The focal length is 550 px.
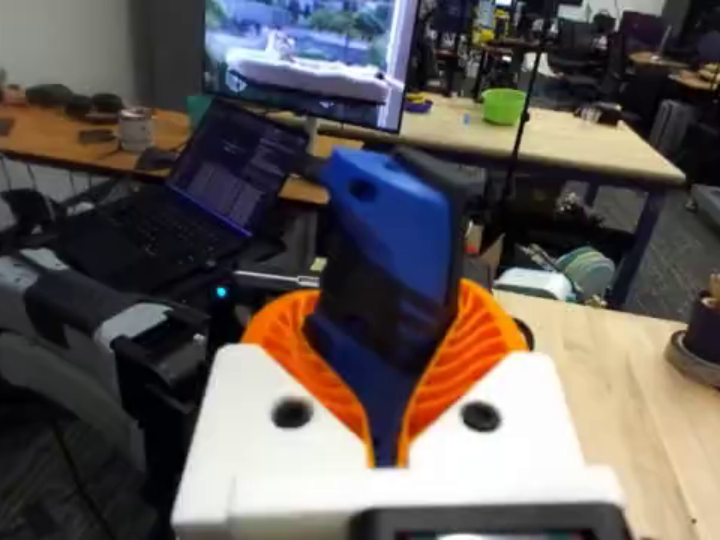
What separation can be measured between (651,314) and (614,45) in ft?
11.318

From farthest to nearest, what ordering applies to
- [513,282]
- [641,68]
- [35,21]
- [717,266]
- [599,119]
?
[641,68] > [717,266] > [599,119] > [35,21] > [513,282]

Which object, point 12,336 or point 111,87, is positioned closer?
point 12,336

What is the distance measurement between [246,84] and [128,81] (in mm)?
1478

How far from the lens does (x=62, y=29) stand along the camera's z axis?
86.32 inches

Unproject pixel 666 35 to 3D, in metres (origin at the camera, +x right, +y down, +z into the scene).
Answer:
(2.678, -2.054, 4.713)

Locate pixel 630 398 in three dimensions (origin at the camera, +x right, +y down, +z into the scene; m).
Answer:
(0.340, 0.161, 0.685)

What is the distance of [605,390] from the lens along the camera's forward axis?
69.1cm

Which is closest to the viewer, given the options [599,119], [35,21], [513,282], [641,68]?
[513,282]

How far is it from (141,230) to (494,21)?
4024mm

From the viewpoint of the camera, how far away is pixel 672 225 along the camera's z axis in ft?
10.234

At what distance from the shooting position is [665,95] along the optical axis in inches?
163.86

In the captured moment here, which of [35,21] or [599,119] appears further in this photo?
[599,119]

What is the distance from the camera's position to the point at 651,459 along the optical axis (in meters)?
0.598

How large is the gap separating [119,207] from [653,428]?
90.0 centimetres

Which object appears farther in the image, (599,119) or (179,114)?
(599,119)

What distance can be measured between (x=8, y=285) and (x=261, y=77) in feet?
3.677

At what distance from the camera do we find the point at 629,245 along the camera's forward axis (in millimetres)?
1959

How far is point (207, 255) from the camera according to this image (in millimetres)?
856

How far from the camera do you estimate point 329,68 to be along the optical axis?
1.364m

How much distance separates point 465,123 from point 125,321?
1.889 metres

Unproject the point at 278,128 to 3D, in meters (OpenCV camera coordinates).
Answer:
(-0.139, -0.241, 0.930)

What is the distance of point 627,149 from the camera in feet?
6.732
